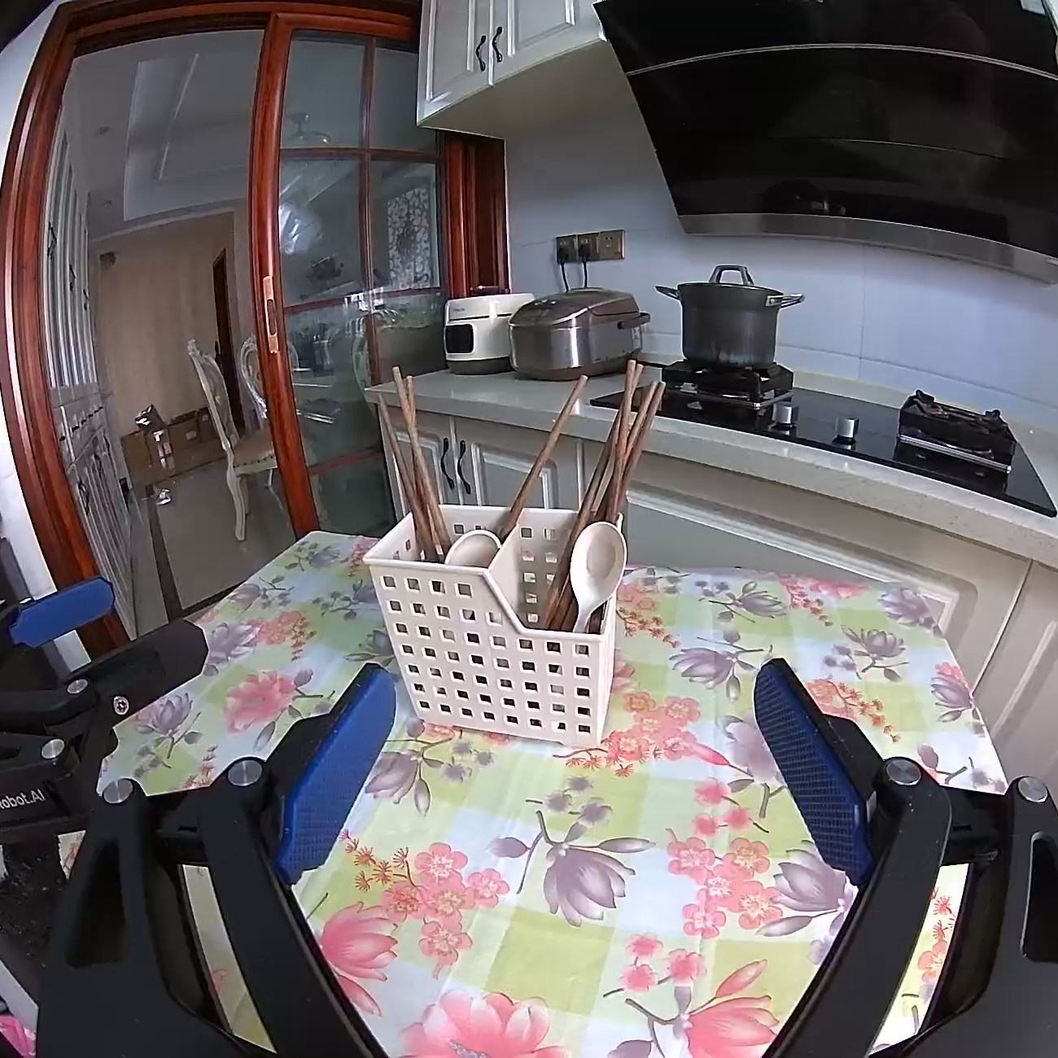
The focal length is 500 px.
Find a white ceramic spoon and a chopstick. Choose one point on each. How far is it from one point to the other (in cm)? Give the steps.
White ceramic spoon: at (597, 563), depth ≈ 31.0 cm
Chopstick: at (543, 456), depth ≈ 33.3 cm
Difference in the image plane ≈ 7.8 cm
Depth difference = 33.3 − 31.0 = 2.3 cm
Distance = √(difference in the image plane² + depth difference²) = √(7.8² + 2.3²) = 8.1 cm
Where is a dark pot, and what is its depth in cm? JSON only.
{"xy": [728, 321], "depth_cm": 82.6}
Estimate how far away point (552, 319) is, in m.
1.073
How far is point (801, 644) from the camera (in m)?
0.428
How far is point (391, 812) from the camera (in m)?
0.282
